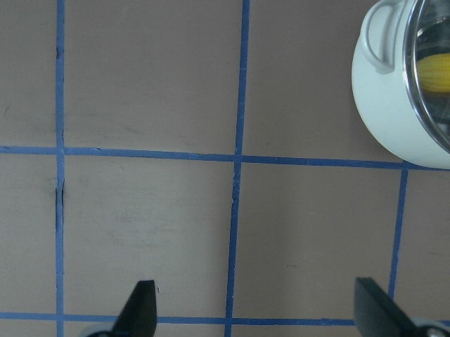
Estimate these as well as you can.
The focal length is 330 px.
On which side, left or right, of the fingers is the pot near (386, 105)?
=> Right.
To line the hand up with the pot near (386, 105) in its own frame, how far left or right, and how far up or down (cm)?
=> Right: 16.2 centimeters / up: 10.7 centimeters.
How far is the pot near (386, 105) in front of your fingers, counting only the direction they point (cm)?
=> 20.7 centimeters.
